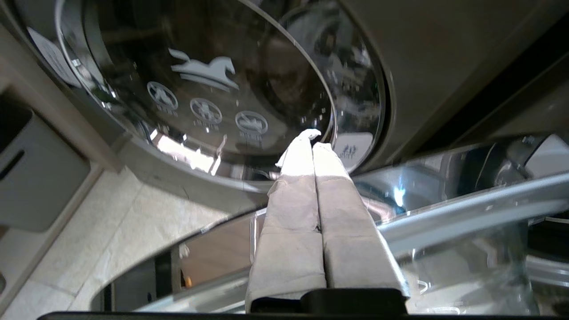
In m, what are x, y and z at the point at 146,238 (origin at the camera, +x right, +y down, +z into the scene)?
(-0.456, 0.244, 0.930)

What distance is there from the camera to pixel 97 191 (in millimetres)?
988

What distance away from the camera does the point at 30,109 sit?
2.360 ft

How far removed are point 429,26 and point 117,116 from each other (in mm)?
566

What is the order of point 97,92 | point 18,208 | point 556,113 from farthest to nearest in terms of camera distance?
point 18,208 > point 97,92 > point 556,113

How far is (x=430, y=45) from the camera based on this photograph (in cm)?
27.3

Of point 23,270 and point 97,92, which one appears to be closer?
point 97,92

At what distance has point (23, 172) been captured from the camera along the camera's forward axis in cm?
77.2

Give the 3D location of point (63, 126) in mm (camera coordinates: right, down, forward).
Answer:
(-621, -105, 785)

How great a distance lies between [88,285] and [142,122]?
61.3cm

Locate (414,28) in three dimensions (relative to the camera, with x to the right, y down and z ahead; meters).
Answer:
(0.118, -0.125, 0.262)

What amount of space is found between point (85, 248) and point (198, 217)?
36.0cm

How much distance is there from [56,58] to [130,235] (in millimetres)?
634

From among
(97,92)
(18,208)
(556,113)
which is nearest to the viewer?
(556,113)

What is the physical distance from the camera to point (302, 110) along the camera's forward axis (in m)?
0.42

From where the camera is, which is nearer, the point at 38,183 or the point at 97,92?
the point at 97,92

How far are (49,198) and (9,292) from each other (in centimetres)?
28.0

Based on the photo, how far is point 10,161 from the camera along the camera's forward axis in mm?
730

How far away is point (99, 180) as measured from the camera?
100.6 centimetres

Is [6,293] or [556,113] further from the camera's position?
[6,293]

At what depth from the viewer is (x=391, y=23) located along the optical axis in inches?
10.33

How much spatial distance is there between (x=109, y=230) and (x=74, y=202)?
0.16 meters

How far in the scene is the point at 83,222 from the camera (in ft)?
3.08
